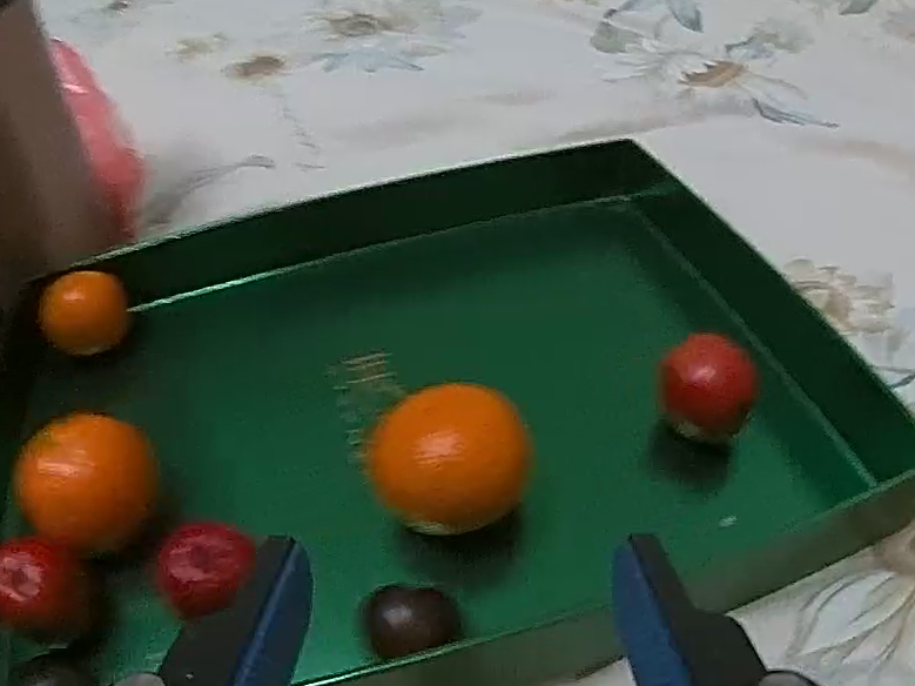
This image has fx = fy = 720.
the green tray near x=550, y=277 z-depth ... 30.5 cm.
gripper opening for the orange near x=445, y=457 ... 4.5 cm.
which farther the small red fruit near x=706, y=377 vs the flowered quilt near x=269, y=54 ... The flowered quilt.
